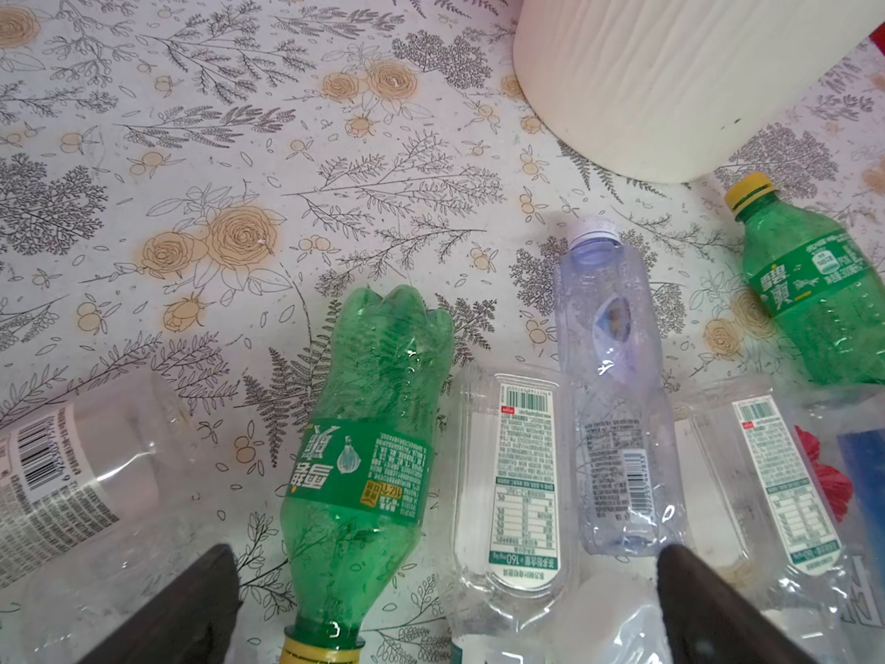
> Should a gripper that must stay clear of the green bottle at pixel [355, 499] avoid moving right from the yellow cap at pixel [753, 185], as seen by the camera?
No
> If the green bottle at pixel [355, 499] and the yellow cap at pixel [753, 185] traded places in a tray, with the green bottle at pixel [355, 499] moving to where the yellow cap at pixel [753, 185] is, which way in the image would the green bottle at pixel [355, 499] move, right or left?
Right
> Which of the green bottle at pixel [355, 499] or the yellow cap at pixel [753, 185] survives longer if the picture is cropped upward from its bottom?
The yellow cap
